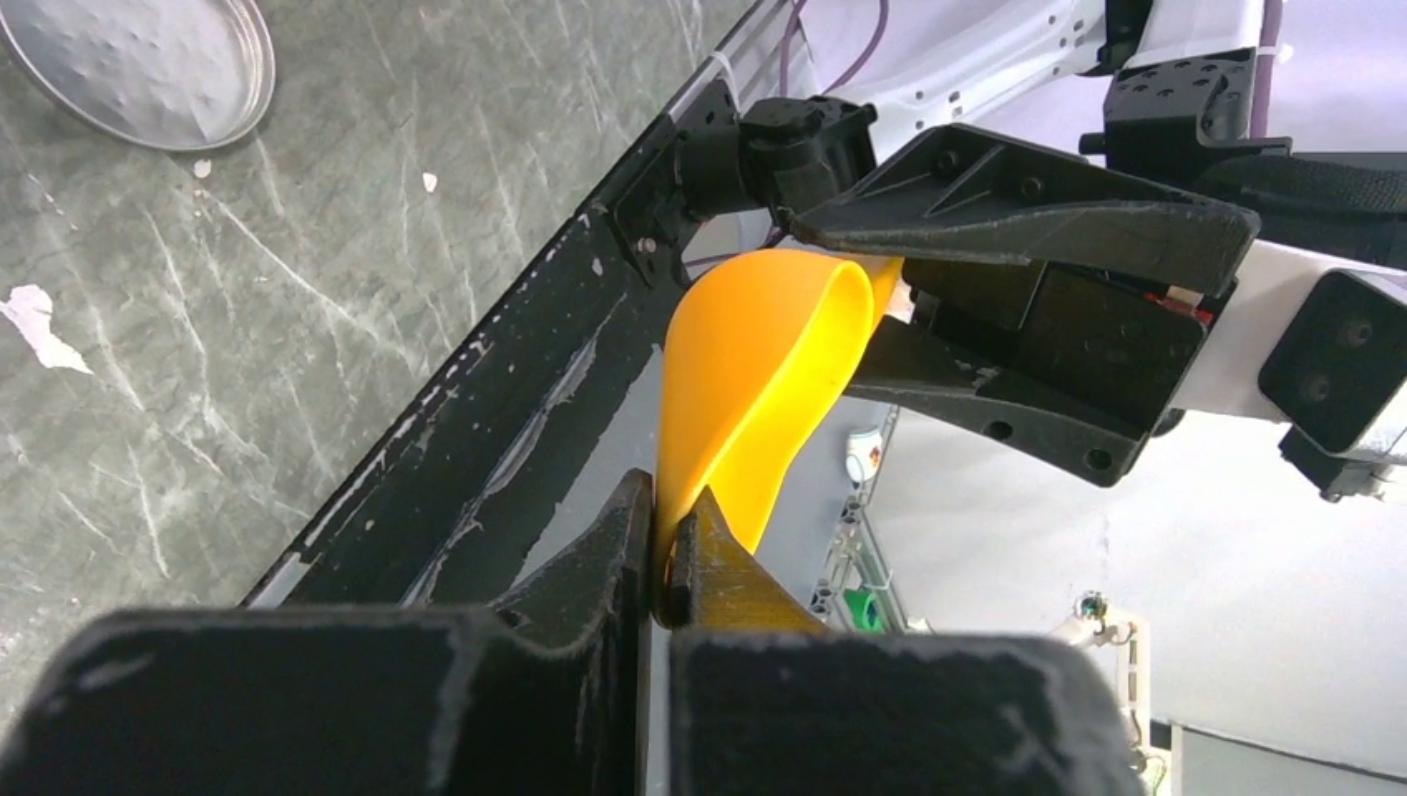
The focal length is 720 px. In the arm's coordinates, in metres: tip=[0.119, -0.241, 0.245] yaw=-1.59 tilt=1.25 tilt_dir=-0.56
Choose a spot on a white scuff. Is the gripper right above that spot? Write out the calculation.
White scuff: at (60, 352)
Spot straight below the gripper: (179, 460)
Gap right in the picture ≈ -0.038 m
Gap up in the picture ≈ 0.038 m
Picture right, in the arm's axes = (cos(yaw), sin(yaw)) = (cos(-1.59), sin(-1.59)) = (-0.019, -1.000)
Picture up, in the arm's axes = (-sin(yaw), cos(yaw)) = (1.000, -0.019)
Move = gap right × picture right + gap up × picture up = -0.038 × (-0.019, -1.000) + 0.038 × (1.000, -0.019) = (0.039, 0.037) m
Goal = tip + move = (0.119, -0.241) + (0.039, 0.037) = (0.158, -0.204) m
Distance to move = √(0.039² + 0.037²) = 0.054 m
Lined up (within 0.02 m)? 0.054 ≥ 0.02, so no
